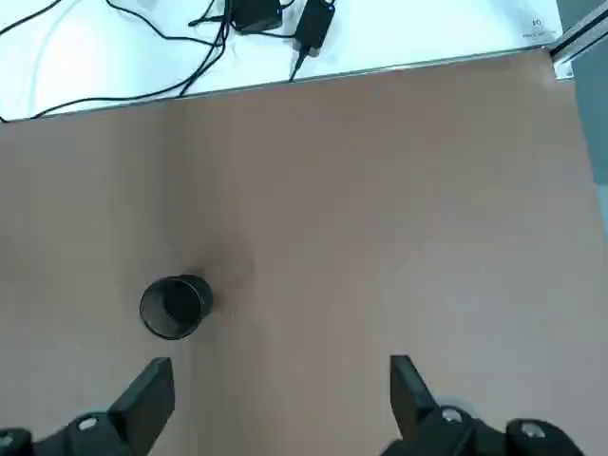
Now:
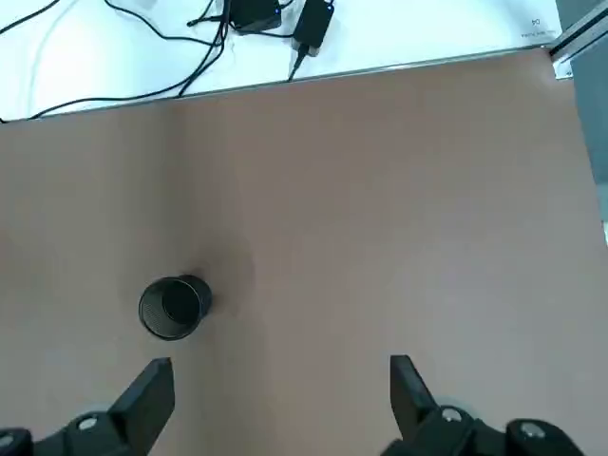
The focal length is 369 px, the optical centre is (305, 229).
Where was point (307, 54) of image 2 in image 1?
[308, 55]
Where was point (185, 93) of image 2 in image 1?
[186, 93]
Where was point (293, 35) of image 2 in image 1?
[294, 35]
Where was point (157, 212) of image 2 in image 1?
[158, 212]
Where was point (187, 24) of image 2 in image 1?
[188, 24]
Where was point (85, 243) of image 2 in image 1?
[87, 243]
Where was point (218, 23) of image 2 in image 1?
[219, 23]
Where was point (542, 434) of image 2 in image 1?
on the gripper
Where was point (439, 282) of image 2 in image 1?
[439, 282]
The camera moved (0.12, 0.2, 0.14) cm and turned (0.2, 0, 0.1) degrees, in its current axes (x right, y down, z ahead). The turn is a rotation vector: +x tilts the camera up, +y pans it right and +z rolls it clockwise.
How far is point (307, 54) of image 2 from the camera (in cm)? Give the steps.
Same point in image 1: (308, 55)
Lens distortion: small
Corrected for the turn = (308, 55) rotated by (-0.2, 0, -0.1) degrees = (308, 57)
Parallax in y = 57 - 54 = 3 px, too small to triangulate
Estimated depth ≈ 66.1 cm
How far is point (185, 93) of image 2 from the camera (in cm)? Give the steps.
Same point in image 1: (186, 93)
Lens distortion: small
Corrected for the turn = (186, 93) rotated by (-0.2, 0, -0.1) degrees = (186, 95)
Parallax in y = 95 - 93 = 2 px, too small to triangulate
Estimated depth ≈ 64.2 cm
